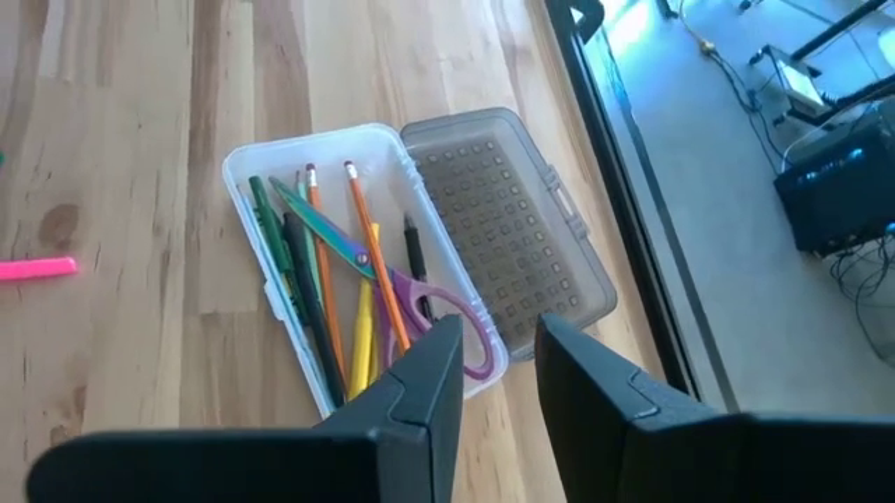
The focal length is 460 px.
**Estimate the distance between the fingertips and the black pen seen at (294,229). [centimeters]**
24.7 cm

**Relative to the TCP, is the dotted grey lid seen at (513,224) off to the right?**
yes

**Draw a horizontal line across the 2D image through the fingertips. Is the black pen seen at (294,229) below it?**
no

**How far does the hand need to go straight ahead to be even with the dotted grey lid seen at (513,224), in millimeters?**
307 mm

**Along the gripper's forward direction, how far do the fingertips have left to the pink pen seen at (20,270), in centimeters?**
13.1 cm

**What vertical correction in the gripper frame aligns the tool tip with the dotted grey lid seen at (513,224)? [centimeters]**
down by 6.8 cm

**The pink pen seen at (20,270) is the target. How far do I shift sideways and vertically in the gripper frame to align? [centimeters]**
left by 25.0 cm, down by 4.1 cm

